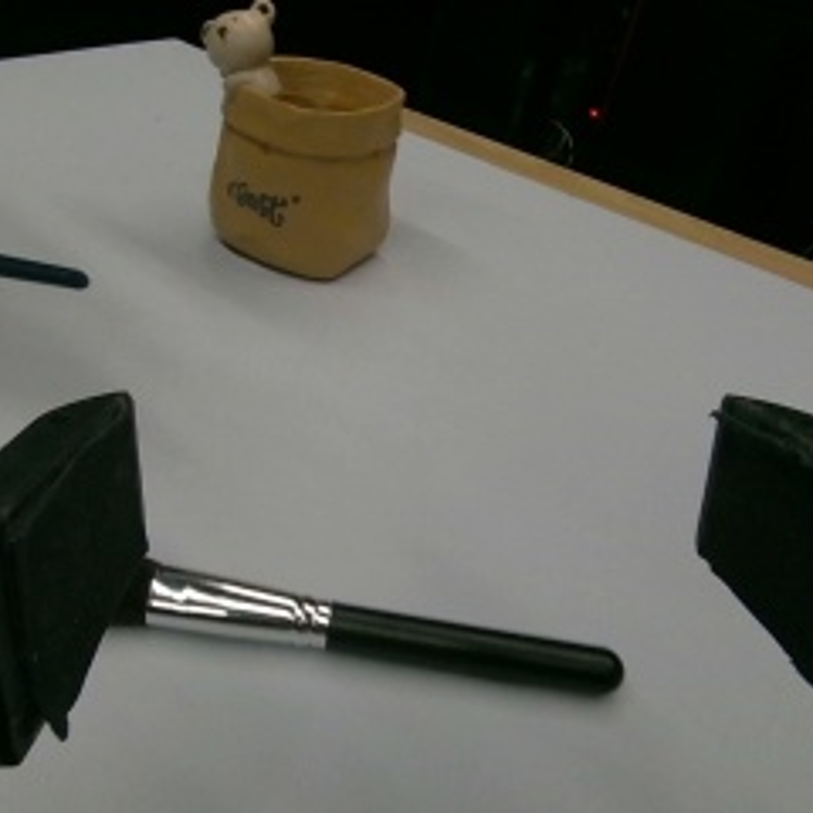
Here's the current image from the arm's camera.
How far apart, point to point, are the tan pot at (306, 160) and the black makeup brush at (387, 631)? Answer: 7.8 in
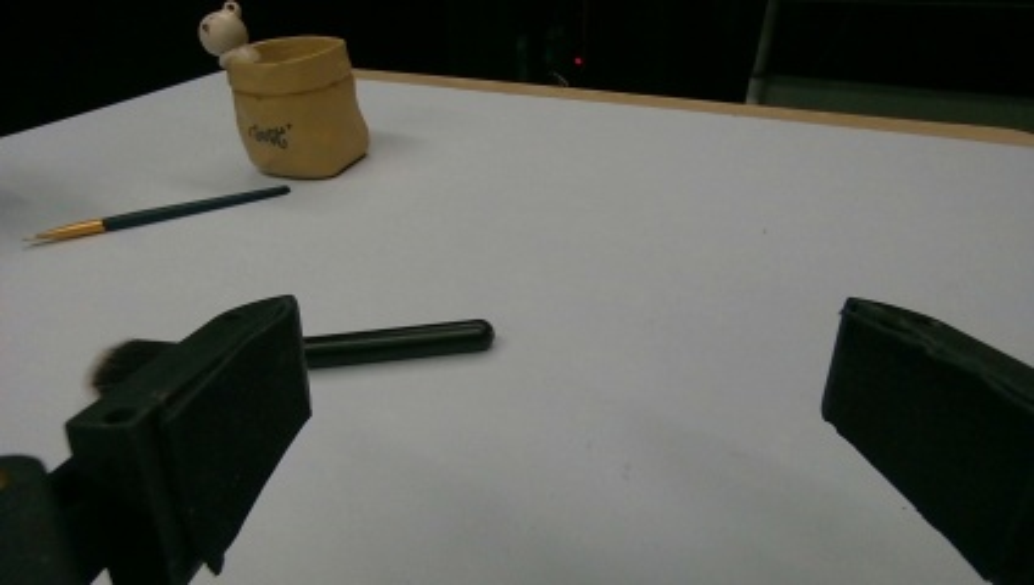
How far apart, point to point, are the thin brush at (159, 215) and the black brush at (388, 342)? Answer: 8.7 in
